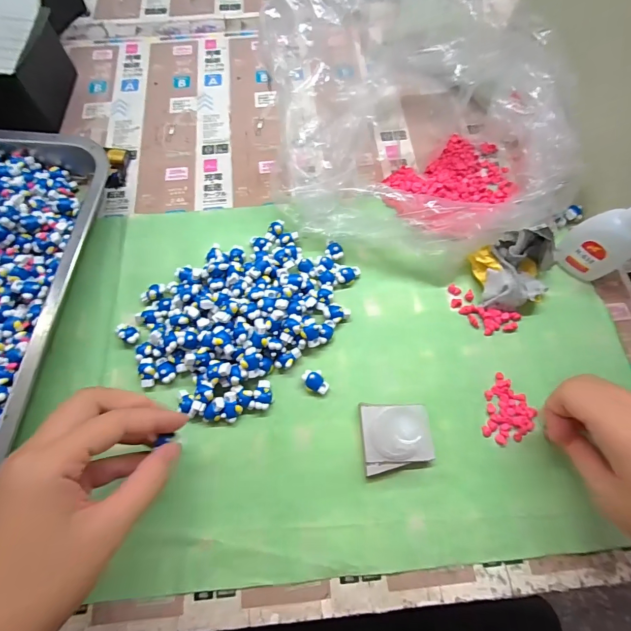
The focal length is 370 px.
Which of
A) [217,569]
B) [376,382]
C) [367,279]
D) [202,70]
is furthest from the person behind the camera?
[202,70]

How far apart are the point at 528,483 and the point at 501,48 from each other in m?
0.393

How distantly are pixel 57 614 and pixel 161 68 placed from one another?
0.500 metres

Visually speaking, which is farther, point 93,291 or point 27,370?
point 93,291

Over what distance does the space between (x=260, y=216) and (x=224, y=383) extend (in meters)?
0.162

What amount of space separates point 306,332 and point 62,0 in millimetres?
511

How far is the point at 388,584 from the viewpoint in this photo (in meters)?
0.249

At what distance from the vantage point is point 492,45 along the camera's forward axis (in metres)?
0.359

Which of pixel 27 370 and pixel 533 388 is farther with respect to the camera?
pixel 533 388

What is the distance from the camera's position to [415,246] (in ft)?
1.030

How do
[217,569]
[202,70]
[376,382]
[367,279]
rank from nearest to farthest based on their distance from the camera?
[217,569]
[376,382]
[367,279]
[202,70]

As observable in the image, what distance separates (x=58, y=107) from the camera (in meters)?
0.375

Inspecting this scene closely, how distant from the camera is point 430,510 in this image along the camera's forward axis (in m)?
0.264

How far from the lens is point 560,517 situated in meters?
0.265

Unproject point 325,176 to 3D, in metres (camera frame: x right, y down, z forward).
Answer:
(0.009, -0.124, 0.323)

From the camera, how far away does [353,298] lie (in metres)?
0.322

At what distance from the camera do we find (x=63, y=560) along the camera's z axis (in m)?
0.162

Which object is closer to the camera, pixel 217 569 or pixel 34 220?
pixel 217 569

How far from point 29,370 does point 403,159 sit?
37.3cm

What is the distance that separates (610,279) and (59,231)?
0.480 meters

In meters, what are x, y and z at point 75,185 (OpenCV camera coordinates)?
(-0.235, -0.128, 0.351)

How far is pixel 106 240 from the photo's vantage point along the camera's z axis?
33.7cm

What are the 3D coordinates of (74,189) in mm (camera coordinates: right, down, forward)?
(-236, -124, 350)
